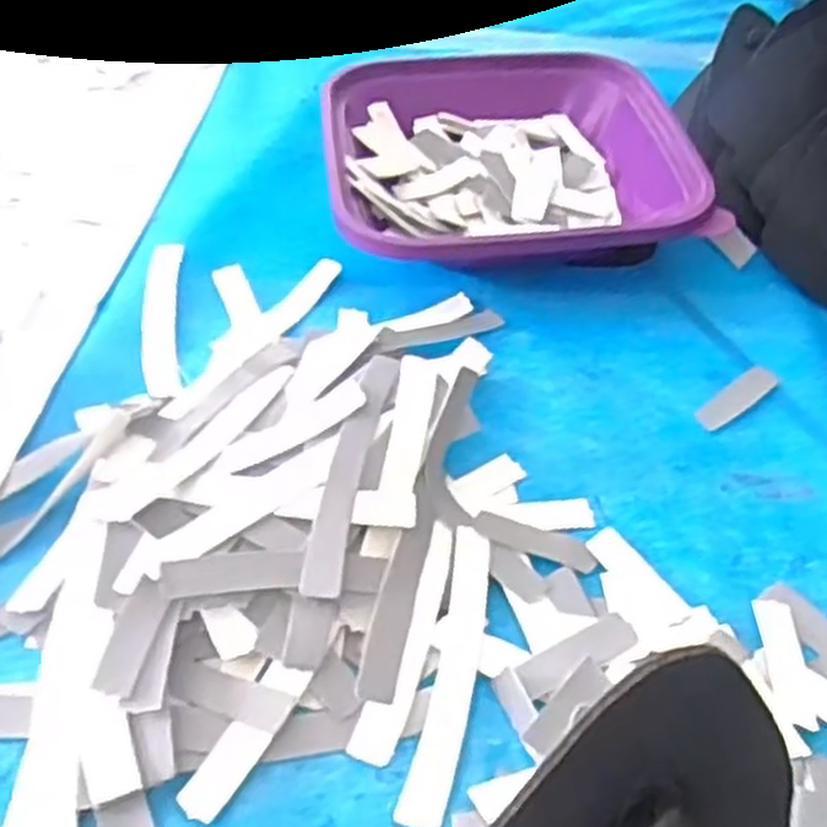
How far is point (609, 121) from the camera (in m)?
0.479
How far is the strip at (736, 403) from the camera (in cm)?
41.0
